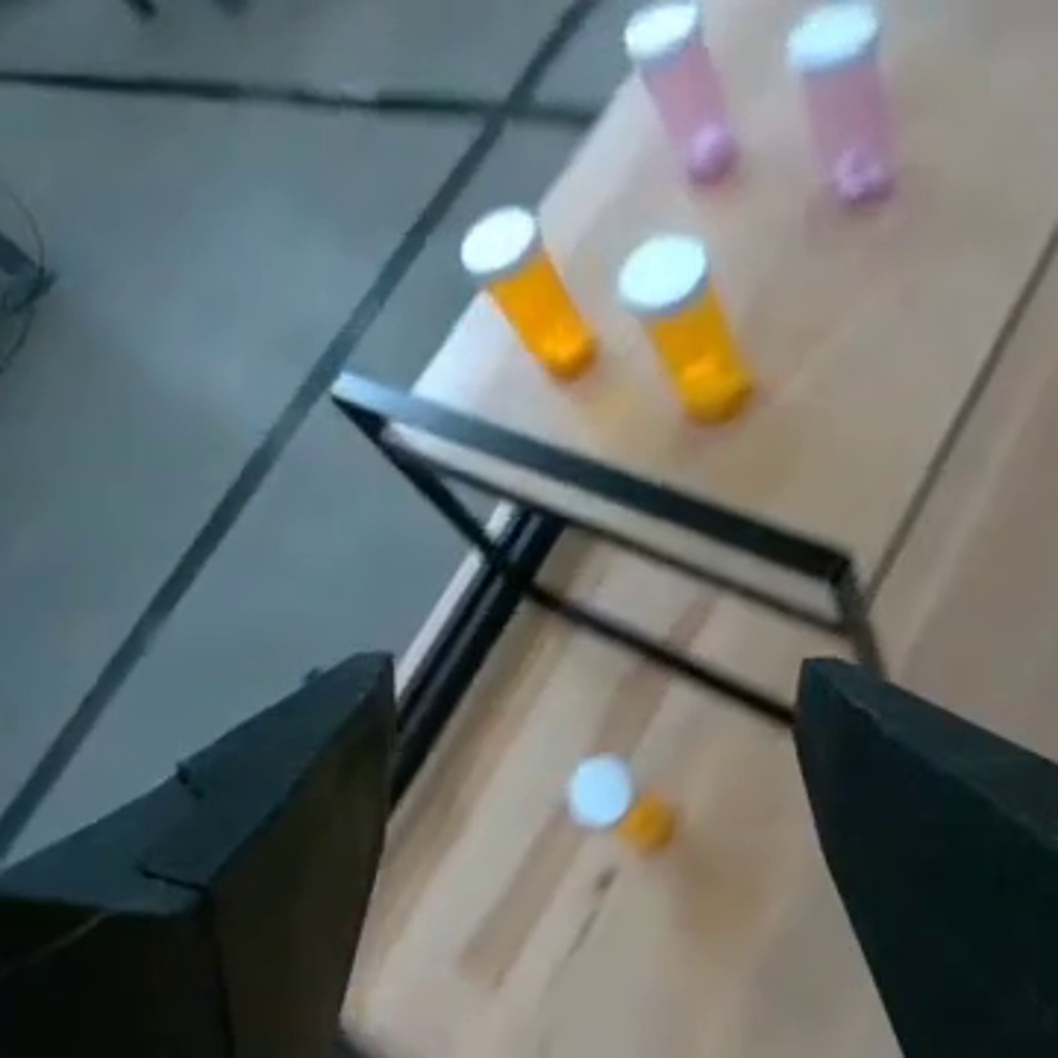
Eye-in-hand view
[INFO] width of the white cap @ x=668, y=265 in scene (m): 0.026
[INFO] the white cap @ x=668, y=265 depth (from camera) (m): 0.276
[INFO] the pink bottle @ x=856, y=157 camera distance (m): 0.319
